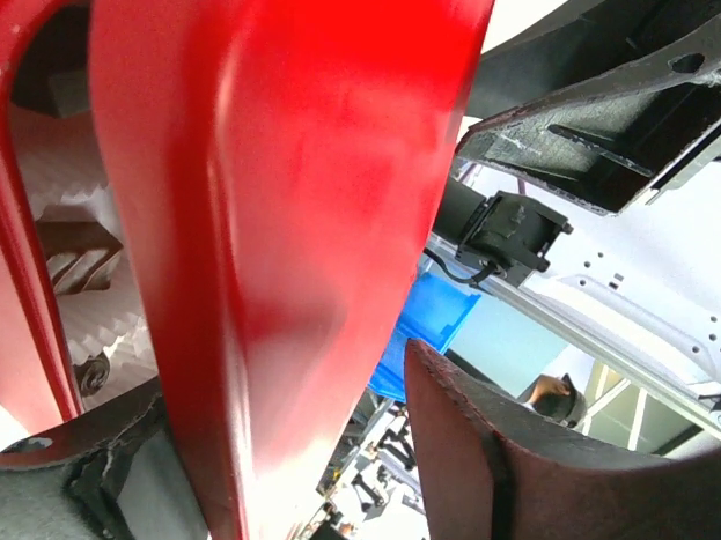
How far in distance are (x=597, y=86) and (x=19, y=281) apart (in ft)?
0.653

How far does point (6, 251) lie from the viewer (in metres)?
0.088

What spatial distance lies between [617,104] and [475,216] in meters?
0.333

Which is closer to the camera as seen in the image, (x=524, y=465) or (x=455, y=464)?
(x=524, y=465)

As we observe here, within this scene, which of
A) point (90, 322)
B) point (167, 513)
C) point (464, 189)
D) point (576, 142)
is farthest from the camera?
point (464, 189)

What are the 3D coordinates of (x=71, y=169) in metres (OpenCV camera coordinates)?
(-0.080, -0.028, 0.132)

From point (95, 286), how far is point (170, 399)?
9.8 centimetres

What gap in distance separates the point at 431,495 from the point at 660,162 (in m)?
0.173

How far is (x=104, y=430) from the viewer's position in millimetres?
73

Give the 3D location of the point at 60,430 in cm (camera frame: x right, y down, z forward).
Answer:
(-4.7, 2.5, 7.4)

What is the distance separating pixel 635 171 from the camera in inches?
8.57

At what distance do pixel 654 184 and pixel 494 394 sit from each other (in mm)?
171

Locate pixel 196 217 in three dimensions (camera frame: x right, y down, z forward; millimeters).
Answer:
(-20, -6, 61)

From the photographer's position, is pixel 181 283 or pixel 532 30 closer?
pixel 181 283

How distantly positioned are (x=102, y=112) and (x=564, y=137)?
193mm

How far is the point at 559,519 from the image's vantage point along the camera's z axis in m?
0.054

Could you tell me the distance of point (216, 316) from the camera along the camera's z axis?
0.230 ft

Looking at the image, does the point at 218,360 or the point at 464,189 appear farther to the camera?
the point at 464,189

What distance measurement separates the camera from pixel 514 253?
50.4 cm

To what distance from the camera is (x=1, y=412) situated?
181 millimetres

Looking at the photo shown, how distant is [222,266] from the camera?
0.066m

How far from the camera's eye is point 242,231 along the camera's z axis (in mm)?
67

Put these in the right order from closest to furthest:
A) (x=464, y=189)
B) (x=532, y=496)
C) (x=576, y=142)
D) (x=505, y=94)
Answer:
1. (x=532, y=496)
2. (x=576, y=142)
3. (x=505, y=94)
4. (x=464, y=189)
